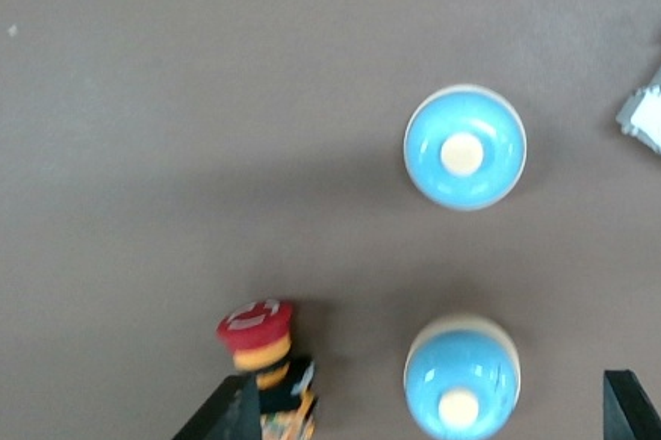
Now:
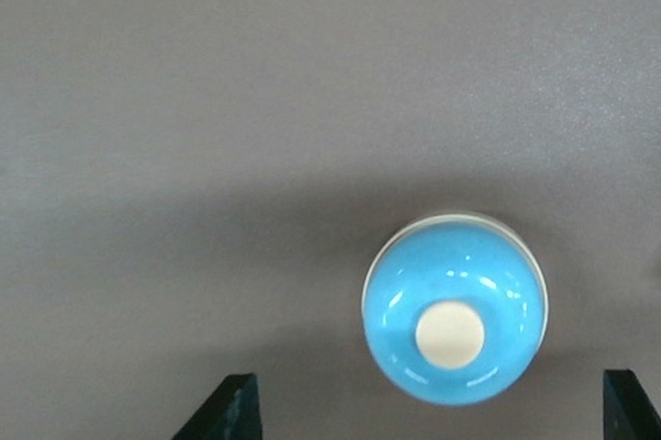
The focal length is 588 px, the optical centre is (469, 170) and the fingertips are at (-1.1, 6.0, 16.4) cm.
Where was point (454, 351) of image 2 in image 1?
[465, 163]
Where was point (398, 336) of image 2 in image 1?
[429, 157]
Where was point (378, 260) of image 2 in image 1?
[415, 117]
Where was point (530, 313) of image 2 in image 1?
[513, 144]
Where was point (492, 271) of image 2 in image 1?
[489, 117]
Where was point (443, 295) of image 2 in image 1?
[457, 130]
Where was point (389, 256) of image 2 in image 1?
[422, 113]
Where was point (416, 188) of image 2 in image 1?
[439, 72]
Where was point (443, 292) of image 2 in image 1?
[458, 129]
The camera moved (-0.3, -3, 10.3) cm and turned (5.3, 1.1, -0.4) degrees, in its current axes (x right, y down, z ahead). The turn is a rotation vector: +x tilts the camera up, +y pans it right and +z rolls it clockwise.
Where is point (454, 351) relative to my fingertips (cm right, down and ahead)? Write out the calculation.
Same point in image 1: (465, 163)
Lens distortion: small
With the camera's turn undone = (465, 163) rotated by (-5.3, -1.1, 0.4) degrees = (454, 217)
Parallax in y = 217 - 351 = -134 px
Pixels from centre = 217 - 170 = 47 px
Depth = (focal length × move down - pixels from centre × move ahead) / parallax = (588 × (-3) - 47 × 10.3) / (-134) = (-1764 - 484.1) / (-134) = -2248.1 / (-134) = 16.8 cm
Right of the camera = (x - centre x) × depth / focal length = (454 - 469) × 16.8 / 588 = -0.4 cm
Down from the camera = (y - centre y) × depth / focal length = (351 - 170) × 16.8 / 588 = 5.2 cm
Offset = (right, down, depth) - fingertips = (-0.4, 5.2, 16.8) - (-1.1, 6.0, 16.4) = (0.7, -0.8, 0.4) cm
Would closing now pinch that exact spot? yes
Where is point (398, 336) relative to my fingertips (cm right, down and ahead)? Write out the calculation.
Same point in image 1: (429, 157)
Lens distortion: small
With the camera's turn undone = (429, 157) rotated by (-5.3, -1.1, 0.4) degrees = (417, 211)
Parallax in y = 211 - 336 = -125 px
Pixels from centre = 211 - 170 = 41 px
Depth = (focal length × move down - pixels from centre × move ahead) / parallax = (588 × (-3) - 41 × 10.3) / (-125) = (-1764 - 422.3) / (-125) = -2186.3 / (-125) = 17.5 cm
Right of the camera = (x - centre x) × depth / focal length = (398 - 469) × 17.5 / 588 = -2.1 cm
Down from the camera = (y - centre y) × depth / focal length = (336 - 170) × 17.5 / 588 = 4.9 cm
Offset = (right, down, depth) - fingertips = (-2.1, 4.9, 17.5) - (-1.1, 6.0, 16.4) = (-1.0, -1.1, 1.1) cm
Would closing now pinch that exact spot? maybe
